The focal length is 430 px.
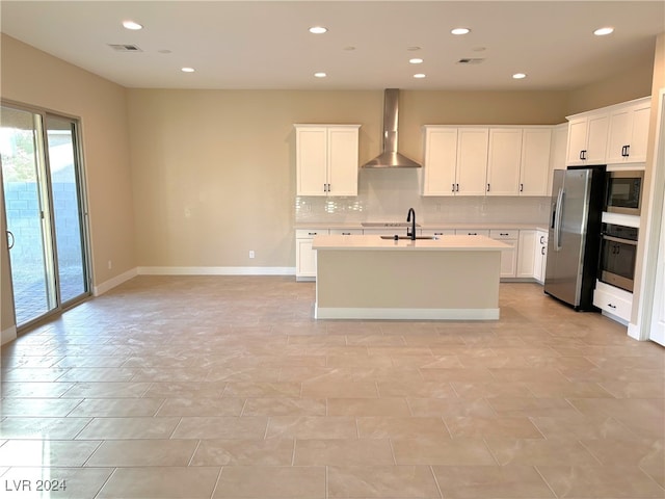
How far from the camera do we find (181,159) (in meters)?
7.11

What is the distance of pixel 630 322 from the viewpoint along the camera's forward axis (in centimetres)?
453

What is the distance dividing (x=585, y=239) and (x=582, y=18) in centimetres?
255

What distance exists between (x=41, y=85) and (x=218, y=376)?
3870mm

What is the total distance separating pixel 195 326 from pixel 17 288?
6.22 ft

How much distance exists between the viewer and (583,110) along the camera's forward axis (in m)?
6.57

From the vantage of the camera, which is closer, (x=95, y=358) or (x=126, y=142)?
(x=95, y=358)

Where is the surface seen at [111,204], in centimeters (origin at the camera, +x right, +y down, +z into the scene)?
(-328, -67, 644)

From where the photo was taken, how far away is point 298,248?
675cm

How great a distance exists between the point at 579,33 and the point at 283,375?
4155 millimetres

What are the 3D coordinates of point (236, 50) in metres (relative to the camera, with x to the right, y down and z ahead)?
(-1.05, -2.17, 4.73)

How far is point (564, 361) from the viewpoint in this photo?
3871mm

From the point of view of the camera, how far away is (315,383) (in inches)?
135

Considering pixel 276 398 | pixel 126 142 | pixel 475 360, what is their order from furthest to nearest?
pixel 126 142
pixel 475 360
pixel 276 398

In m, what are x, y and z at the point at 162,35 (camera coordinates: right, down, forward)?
(-1.67, -2.10, 4.27)

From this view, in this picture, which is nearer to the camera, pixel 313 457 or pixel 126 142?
pixel 313 457

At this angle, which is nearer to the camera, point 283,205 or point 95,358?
point 95,358

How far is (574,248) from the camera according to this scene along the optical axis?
17.6ft

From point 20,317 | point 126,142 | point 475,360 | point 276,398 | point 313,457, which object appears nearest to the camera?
point 313,457

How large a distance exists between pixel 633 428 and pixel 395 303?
101 inches

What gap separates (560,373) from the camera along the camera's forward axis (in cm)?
362

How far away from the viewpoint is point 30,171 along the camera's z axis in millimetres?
4742

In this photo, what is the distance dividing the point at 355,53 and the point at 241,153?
2.94 metres
